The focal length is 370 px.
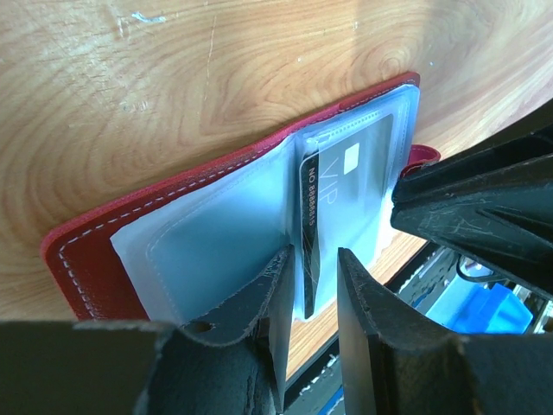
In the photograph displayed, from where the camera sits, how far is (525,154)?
0.472ft

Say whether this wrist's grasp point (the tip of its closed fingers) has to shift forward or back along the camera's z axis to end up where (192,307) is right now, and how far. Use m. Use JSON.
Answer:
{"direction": "back", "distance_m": 0.029}

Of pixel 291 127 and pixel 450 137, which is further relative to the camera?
pixel 450 137

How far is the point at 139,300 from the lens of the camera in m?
0.105

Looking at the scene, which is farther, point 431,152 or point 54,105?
point 431,152

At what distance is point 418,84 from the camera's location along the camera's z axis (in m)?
0.173

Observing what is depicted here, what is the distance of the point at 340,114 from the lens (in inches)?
5.39

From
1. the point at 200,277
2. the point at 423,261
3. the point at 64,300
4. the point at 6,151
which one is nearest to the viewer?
the point at 6,151

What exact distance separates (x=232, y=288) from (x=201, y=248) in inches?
0.94

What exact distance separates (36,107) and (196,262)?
56 millimetres

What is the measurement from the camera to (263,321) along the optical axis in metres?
0.080

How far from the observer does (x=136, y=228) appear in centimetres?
9.7

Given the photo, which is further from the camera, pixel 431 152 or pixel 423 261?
pixel 423 261

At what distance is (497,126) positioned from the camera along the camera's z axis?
31.4 cm

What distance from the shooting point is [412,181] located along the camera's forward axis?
0.520 ft

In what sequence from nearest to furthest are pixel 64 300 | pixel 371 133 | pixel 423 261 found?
pixel 64 300 → pixel 371 133 → pixel 423 261

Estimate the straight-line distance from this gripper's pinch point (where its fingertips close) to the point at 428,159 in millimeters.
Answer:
85

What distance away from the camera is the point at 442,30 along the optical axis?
0.560 ft

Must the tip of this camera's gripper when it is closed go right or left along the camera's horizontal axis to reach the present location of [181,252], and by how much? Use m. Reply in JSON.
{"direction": "left", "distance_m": 0.042}

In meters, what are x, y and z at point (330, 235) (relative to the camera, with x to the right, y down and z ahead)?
(0.023, 0.012, 0.157)

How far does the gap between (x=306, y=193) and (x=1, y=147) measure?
0.085 m

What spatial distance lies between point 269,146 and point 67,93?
2.23 inches

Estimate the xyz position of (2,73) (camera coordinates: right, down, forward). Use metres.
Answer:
(-0.047, -0.023, 0.070)

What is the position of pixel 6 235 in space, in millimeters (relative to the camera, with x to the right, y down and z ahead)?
(-55, 6, 82)

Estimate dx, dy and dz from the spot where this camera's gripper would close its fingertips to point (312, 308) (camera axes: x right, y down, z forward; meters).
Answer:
(0.001, 0.028, 0.024)

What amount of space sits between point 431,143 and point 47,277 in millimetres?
203

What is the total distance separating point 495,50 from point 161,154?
236mm
